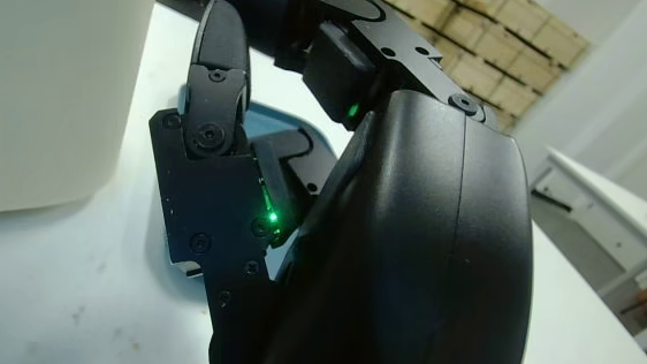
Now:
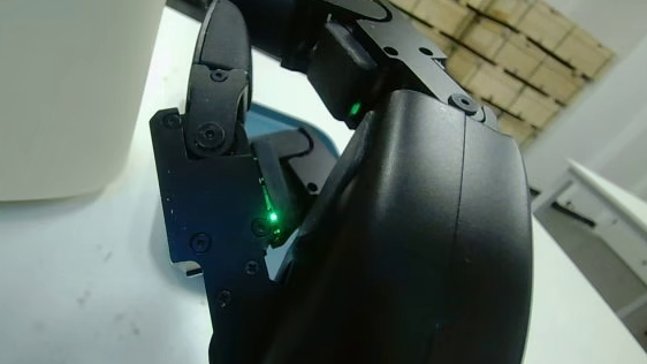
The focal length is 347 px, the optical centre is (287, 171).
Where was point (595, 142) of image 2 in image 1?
[571, 129]
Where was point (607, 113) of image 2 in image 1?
[582, 101]
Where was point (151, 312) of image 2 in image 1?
[150, 324]
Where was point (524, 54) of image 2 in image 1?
[503, 44]
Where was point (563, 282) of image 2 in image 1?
[549, 270]
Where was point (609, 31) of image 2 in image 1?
[584, 21]
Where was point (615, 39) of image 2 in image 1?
[590, 29]
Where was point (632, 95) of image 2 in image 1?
[606, 83]
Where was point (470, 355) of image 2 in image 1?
on the gripper
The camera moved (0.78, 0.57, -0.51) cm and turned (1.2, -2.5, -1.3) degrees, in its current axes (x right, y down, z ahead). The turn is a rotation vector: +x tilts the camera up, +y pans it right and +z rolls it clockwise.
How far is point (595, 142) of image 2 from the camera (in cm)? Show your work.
Same point in image 1: (571, 129)
Lens distortion: small
Without the rotation = (571, 129) rotated by (-1.2, 2.5, 1.3) degrees = (597, 142)
Parallax in x = 597 − 595 = 2 px, too small to triangulate
Depth ≈ 283.2 cm
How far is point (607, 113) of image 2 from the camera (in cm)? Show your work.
Same point in image 1: (582, 101)
Lens distortion: small
Without the rotation = (582, 101) rotated by (-1.2, 2.5, 1.3) degrees = (609, 113)
Parallax in x = 609 − 607 = 2 px, too small to triangulate
Depth ≈ 273.3 cm
